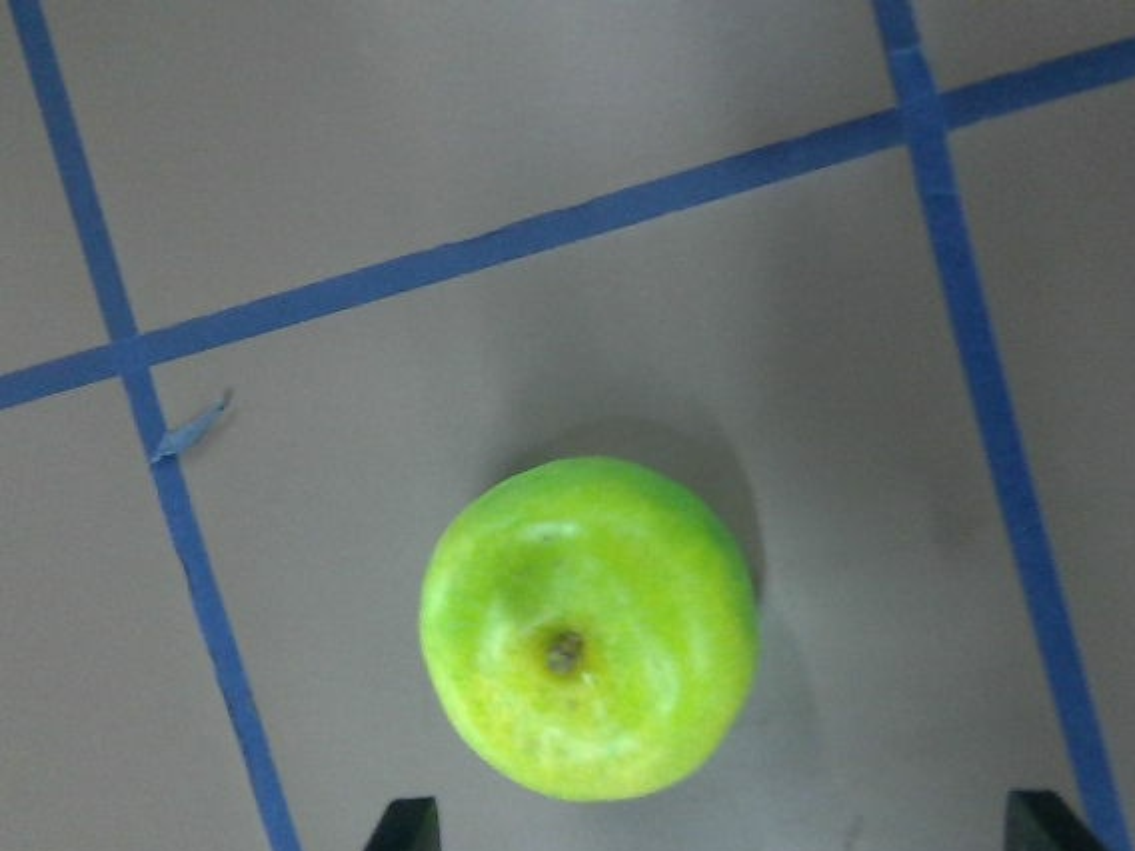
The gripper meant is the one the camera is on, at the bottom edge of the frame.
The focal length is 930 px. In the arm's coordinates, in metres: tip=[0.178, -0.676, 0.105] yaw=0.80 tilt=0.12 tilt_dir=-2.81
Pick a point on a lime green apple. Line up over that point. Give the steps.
Lime green apple: at (588, 628)
Spot straight below the gripper: (726, 711)
Gap right in the picture ≈ -0.030 m
Gap up in the picture ≈ 0.021 m
Picture right, in the arm's axes = (cos(yaw), sin(yaw)) = (cos(0.80), sin(0.80)) = (0.697, 0.717)
Picture up, in the arm's axes = (-sin(yaw), cos(yaw)) = (-0.717, 0.697)
Move = gap right * picture right + gap up * picture up = -0.030 * (0.697, 0.717) + 0.021 * (-0.717, 0.697) = (-0.036, -0.007) m
New position = tip + move = (0.178, -0.676) + (-0.036, -0.007) = (0.142, -0.683) m
Distance to move = sqrt((-0.036)^2 + (-0.007)^2) = 0.037 m
Lined up to begin with (within 0.02 m)? 0.037 >= 0.02, so no
